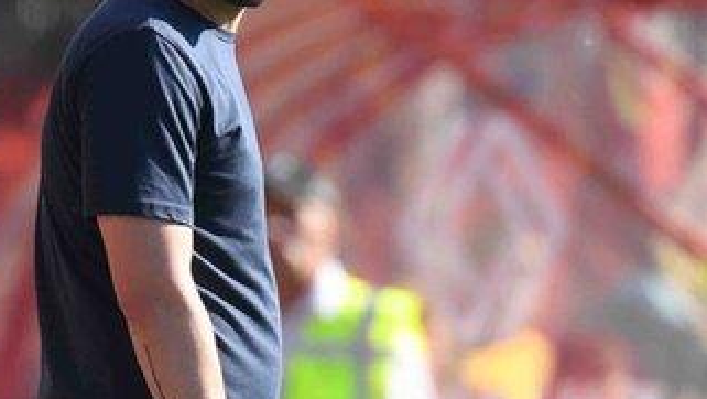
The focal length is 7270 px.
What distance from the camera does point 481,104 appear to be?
905 inches

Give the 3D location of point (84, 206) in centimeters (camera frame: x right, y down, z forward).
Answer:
(-32, 1, 875)

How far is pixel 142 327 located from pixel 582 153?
13802mm

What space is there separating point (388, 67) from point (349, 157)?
51 cm

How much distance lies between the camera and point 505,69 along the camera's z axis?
73.9ft

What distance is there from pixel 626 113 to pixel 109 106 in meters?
13.5

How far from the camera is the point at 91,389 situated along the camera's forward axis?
29.2 feet

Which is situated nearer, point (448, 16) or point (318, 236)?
point (318, 236)

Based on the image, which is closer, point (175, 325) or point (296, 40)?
point (175, 325)

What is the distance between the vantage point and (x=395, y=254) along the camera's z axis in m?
23.4

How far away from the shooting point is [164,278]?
8618 millimetres

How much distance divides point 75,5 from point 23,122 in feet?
31.1

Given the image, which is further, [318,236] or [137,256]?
[318,236]

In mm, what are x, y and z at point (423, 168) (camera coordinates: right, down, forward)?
(230, -101, 23735)

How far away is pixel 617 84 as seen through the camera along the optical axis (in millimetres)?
22187

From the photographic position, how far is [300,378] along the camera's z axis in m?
15.3

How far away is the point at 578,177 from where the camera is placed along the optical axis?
2253cm

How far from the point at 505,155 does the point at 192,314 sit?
14369 millimetres

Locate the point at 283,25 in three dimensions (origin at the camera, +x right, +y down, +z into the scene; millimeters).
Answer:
(-212, -524, 21902)

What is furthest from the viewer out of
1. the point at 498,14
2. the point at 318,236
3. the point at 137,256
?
the point at 498,14

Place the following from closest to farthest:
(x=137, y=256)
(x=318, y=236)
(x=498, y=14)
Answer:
1. (x=137, y=256)
2. (x=318, y=236)
3. (x=498, y=14)

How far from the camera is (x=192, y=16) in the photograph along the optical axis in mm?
9014

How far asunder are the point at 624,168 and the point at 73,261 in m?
13.5
